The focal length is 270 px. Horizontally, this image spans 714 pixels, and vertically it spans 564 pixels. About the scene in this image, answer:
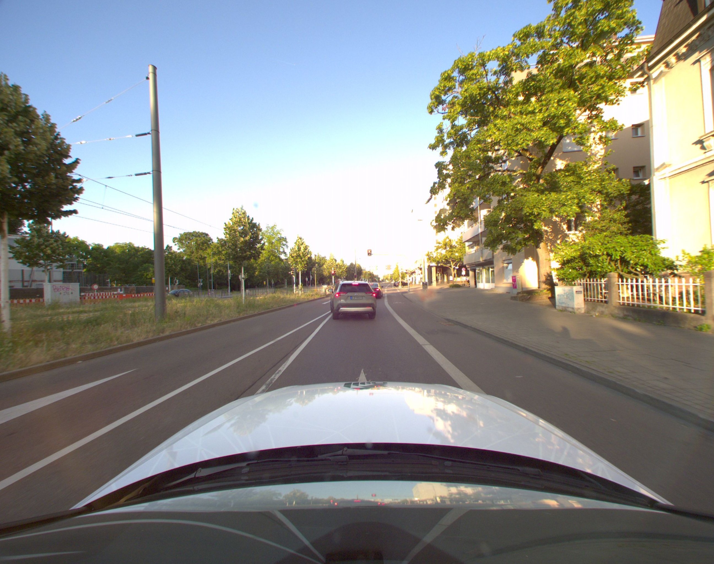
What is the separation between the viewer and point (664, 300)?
786cm

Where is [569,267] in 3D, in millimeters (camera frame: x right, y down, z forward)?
(8256, -498, 10615)

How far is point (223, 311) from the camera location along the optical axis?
1382 centimetres

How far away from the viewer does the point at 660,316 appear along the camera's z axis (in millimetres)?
6953

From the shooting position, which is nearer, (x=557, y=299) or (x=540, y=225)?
(x=557, y=299)

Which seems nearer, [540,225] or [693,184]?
[693,184]

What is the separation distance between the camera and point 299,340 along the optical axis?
7.26 meters

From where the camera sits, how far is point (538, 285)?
59.1 ft

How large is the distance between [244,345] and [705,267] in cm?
1180

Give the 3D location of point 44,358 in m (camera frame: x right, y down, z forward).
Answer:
(-6.16, 1.50, 5.18)

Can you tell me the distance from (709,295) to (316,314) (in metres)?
13.1

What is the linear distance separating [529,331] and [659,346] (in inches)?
96.2

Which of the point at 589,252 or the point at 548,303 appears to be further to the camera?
the point at 548,303

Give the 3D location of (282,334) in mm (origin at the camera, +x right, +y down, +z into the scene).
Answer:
(-2452, 1638, 8246)

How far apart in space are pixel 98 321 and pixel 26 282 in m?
42.1

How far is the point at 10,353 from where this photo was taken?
5549 mm

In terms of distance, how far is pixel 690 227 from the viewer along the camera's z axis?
31.3 ft

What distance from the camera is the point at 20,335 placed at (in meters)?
6.34

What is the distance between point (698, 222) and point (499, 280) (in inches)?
546

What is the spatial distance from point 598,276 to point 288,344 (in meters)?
11.6

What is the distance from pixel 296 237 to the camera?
26.6m

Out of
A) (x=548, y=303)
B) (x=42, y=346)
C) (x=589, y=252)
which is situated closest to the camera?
(x=42, y=346)

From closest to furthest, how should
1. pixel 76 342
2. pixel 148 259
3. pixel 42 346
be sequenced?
pixel 42 346, pixel 76 342, pixel 148 259
